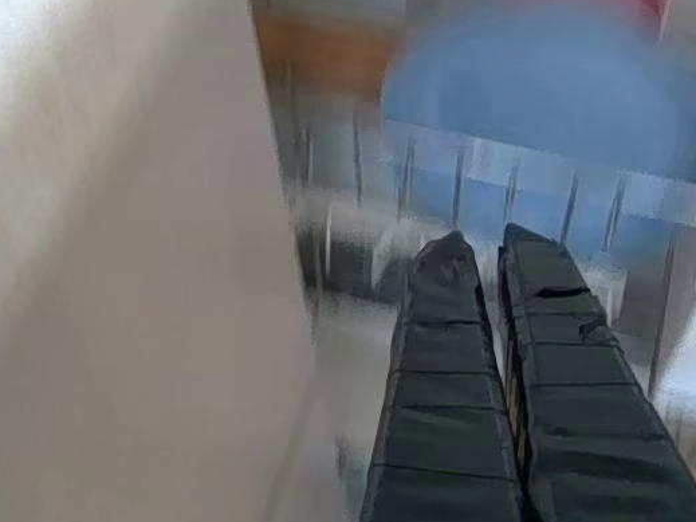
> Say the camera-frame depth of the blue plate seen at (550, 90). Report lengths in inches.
19.6 inches
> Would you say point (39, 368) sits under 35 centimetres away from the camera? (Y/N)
Y
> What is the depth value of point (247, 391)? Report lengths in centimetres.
45.5 centimetres
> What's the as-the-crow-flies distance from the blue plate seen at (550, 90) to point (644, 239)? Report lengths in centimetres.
12.2 centimetres
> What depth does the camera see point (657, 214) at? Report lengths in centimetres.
52.8 centimetres
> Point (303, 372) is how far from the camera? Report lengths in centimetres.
57.9 centimetres
